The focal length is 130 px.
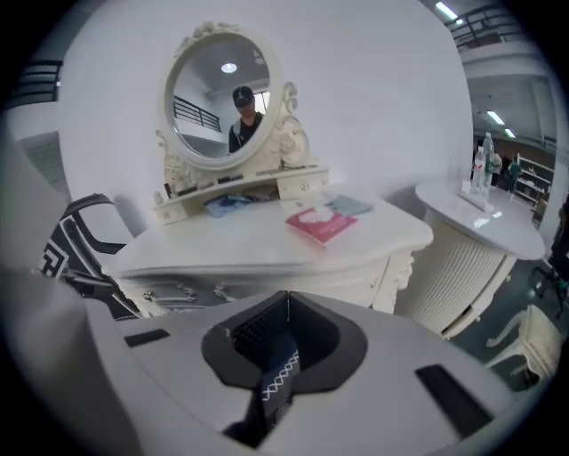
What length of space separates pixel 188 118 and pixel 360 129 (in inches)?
28.76

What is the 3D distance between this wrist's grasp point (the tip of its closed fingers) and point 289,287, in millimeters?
126

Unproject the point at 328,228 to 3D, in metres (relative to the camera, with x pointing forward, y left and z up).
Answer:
(0.225, -0.071, -0.003)

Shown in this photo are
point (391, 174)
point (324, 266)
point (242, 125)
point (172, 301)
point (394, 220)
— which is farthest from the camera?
point (391, 174)

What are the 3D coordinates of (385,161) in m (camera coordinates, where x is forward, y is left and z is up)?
(0.506, -0.454, 0.300)

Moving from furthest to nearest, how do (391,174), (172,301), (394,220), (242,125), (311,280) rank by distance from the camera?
(391,174) > (242,125) > (172,301) > (394,220) > (311,280)

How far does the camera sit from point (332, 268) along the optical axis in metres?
0.186

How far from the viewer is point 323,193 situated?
0.411 metres

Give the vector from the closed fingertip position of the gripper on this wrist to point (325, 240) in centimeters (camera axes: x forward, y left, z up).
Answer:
(9.6, -6.7, 3.1)

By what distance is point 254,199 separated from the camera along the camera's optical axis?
0.492 metres

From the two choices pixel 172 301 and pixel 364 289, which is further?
pixel 172 301

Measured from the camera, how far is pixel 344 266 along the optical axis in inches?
7.28

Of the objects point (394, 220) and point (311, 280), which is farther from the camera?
point (394, 220)

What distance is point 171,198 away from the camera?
1.630 feet

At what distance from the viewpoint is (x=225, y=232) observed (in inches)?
12.38

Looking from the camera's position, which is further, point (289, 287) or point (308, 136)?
point (308, 136)

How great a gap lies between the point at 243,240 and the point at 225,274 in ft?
0.265

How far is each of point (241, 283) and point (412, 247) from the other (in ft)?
1.054

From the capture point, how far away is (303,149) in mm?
474

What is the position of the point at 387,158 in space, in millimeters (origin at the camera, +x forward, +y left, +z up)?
(500, -463, 313)

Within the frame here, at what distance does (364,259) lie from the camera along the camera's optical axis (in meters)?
0.183

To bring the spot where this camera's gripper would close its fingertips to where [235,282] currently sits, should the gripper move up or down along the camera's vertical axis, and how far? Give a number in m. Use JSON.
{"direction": "down", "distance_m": 0.055}

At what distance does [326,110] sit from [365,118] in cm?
17.4

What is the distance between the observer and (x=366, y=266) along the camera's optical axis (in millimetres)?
201

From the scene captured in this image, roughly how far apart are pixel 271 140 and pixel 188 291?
1.843 ft

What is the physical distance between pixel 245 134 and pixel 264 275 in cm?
53.3

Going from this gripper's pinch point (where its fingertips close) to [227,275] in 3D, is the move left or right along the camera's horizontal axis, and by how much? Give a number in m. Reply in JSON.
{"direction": "left", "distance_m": 0.095}
